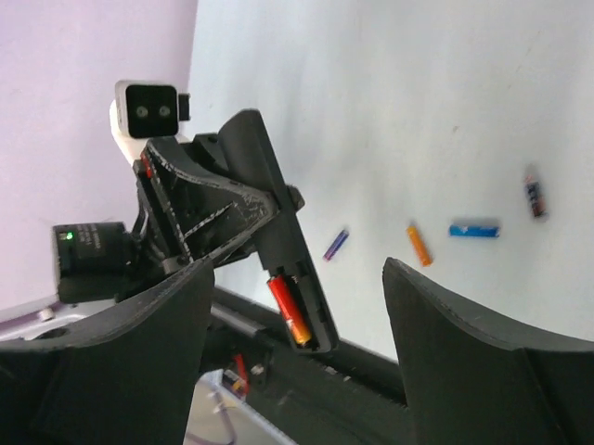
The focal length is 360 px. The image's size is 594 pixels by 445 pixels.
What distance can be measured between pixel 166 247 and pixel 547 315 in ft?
0.997

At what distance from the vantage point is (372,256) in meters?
0.416

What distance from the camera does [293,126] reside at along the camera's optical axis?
0.521 metres

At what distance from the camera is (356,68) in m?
0.446

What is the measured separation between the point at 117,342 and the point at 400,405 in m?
0.379

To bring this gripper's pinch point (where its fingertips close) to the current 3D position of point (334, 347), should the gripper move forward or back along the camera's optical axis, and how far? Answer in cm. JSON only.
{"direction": "forward", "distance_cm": 5.9}

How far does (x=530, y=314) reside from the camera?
30.2cm

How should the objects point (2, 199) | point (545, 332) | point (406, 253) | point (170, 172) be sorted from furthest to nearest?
point (2, 199)
point (406, 253)
point (170, 172)
point (545, 332)

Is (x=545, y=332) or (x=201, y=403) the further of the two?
(x=201, y=403)

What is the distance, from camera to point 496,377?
6.4 centimetres

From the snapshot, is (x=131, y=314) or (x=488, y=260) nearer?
(x=131, y=314)

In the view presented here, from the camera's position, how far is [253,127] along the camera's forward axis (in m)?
0.208

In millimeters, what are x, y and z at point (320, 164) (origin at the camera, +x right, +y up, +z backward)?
(26, 79, -480)

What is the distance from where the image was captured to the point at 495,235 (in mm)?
317

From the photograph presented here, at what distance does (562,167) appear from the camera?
292mm

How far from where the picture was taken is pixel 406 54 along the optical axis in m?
0.397

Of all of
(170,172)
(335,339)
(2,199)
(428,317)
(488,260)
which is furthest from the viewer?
(2,199)

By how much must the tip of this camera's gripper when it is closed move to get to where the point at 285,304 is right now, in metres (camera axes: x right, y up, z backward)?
(-0.008, -0.031, -0.066)

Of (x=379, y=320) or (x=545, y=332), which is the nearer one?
(x=545, y=332)

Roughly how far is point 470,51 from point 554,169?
0.141 meters

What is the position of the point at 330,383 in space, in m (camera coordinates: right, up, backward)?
(0.037, -0.196, -0.446)

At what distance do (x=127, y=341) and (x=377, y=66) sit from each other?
0.426m

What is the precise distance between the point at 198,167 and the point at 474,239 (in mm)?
255

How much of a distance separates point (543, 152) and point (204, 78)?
0.613 meters

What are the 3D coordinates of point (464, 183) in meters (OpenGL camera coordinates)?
(0.157, 0.040, -0.347)

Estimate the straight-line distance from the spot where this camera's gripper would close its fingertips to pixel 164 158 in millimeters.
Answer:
149

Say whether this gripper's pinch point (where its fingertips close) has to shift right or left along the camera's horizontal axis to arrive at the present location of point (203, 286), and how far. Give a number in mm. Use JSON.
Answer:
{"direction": "left", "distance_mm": 35}
